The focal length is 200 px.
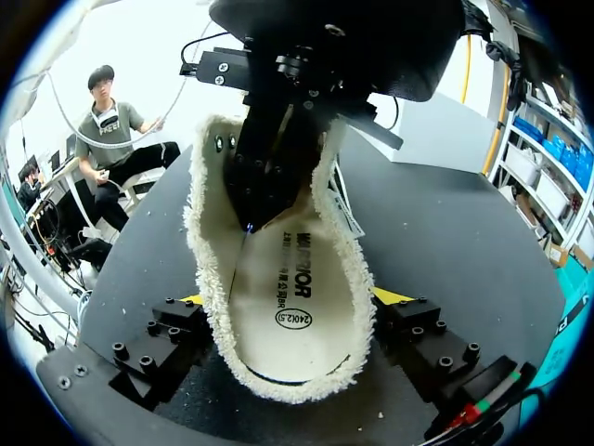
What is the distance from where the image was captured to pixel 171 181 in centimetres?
23.2

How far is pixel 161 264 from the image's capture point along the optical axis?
0.132 metres

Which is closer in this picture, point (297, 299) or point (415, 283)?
point (297, 299)

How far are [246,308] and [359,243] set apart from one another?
0.105 m

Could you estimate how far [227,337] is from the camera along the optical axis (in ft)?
0.225

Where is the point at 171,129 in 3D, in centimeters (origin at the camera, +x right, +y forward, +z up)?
(-103.9, 122.6, 74.6)

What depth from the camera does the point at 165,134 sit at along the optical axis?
1.238m

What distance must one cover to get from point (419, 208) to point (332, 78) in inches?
7.19

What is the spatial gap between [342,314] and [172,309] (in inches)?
3.13

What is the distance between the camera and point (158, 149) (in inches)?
38.91

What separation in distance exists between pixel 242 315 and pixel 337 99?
117 millimetres

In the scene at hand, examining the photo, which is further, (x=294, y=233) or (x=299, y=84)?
(x=294, y=233)

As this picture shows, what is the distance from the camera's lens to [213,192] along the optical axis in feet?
0.319

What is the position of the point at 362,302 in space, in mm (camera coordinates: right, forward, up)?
(28, 79, -36)

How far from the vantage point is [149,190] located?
21.8 centimetres

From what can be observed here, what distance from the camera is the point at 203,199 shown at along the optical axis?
0.086 meters

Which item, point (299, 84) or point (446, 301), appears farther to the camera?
point (446, 301)
